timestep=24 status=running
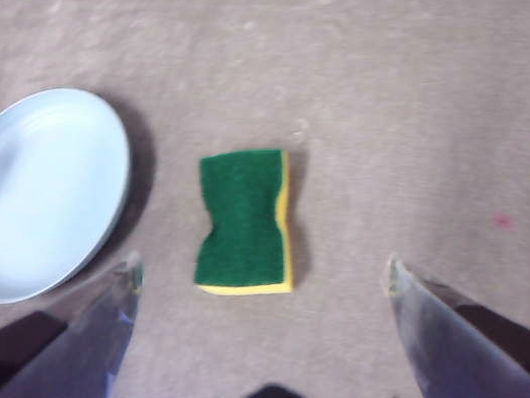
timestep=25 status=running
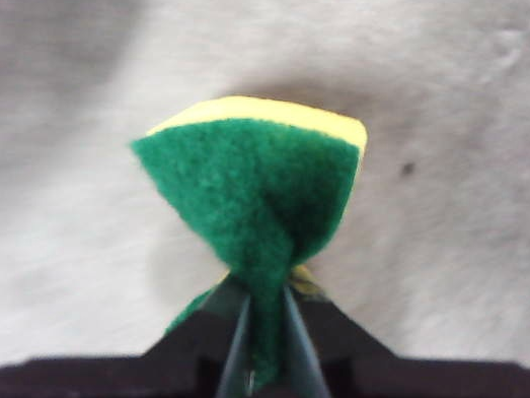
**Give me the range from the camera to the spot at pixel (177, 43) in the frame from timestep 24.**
44.7 centimetres

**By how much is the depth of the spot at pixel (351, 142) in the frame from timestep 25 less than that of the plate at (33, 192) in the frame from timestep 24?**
31.0 centimetres

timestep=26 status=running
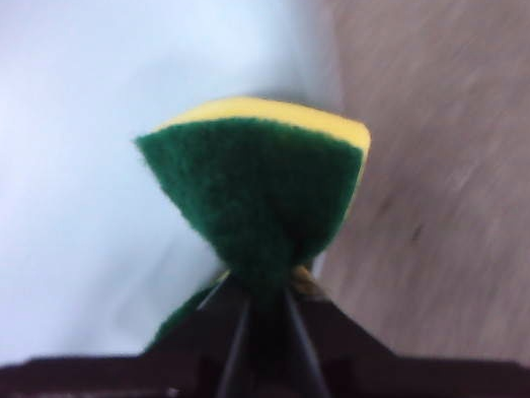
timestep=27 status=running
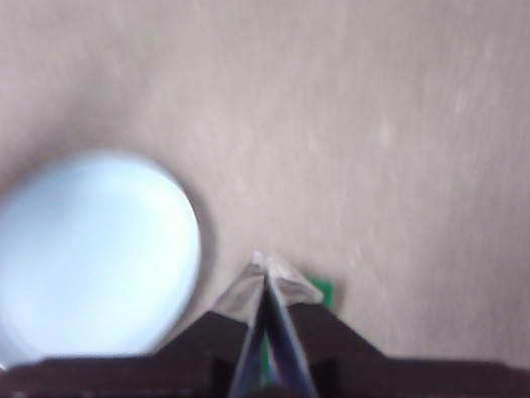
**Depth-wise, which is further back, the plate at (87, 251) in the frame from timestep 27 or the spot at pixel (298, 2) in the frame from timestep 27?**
The spot at pixel (298, 2) in the frame from timestep 27

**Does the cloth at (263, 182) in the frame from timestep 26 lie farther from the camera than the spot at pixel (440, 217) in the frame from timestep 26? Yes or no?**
No

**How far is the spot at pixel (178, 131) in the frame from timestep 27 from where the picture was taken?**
48.2 centimetres

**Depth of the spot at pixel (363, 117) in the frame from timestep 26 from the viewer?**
28.0 centimetres

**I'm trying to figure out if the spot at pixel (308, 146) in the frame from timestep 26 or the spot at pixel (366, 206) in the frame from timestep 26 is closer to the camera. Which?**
The spot at pixel (308, 146) in the frame from timestep 26

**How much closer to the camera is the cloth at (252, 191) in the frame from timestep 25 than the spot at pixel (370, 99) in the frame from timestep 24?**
25.0 centimetres

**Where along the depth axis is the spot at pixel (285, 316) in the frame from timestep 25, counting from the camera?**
10.4 centimetres

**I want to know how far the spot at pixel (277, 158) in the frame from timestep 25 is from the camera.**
11.1 centimetres

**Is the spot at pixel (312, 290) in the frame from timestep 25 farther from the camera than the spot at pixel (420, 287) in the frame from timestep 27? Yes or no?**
No

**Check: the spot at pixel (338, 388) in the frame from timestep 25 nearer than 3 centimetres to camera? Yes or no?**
No

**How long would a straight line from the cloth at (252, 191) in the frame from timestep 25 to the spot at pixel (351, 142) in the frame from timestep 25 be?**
2.9 centimetres

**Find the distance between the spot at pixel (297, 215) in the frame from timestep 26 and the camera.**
11.6 centimetres

